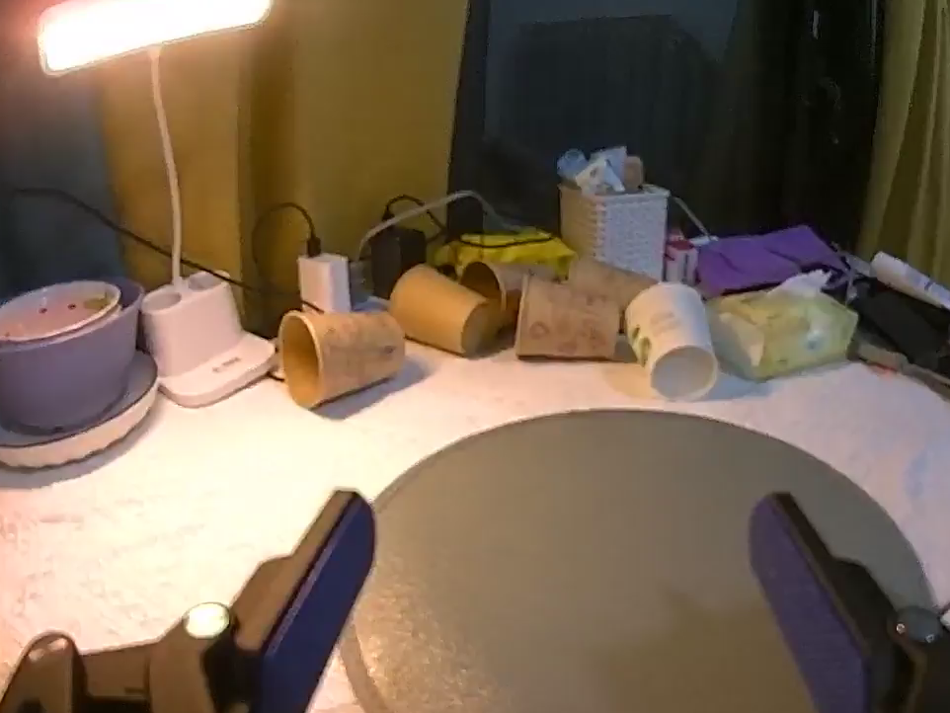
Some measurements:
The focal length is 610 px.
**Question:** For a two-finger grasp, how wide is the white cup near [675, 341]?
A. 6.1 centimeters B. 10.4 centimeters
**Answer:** A

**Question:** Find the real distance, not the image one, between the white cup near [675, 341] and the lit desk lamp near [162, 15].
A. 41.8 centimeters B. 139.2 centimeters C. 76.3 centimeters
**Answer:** A

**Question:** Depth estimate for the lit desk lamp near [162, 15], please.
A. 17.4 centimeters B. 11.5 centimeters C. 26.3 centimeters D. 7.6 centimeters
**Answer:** C

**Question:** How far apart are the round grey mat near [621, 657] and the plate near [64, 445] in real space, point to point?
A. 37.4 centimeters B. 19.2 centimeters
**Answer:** A

